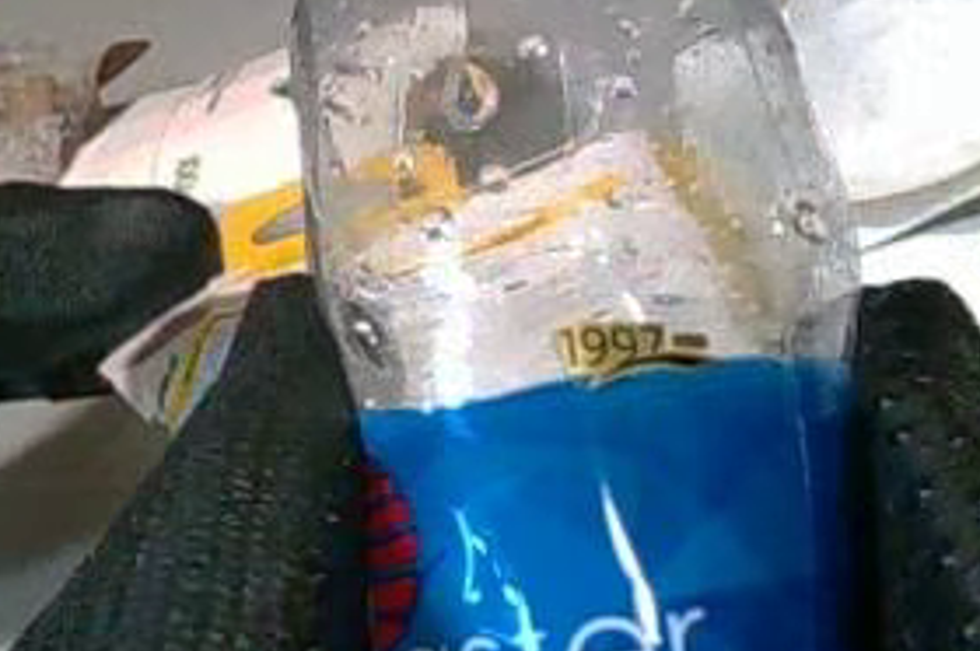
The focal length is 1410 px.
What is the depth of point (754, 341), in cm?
7.9
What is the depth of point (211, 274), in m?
0.213
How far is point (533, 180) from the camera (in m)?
0.084
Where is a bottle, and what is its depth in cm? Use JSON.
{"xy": [575, 554], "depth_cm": 7.2}
